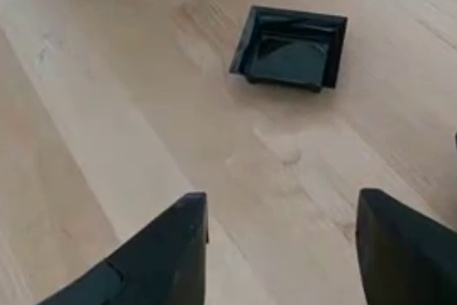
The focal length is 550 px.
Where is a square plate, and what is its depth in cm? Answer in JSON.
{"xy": [286, 55], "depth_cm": 33.9}
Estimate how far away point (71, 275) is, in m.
0.263
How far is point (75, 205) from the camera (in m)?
0.288
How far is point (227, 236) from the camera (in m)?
0.272
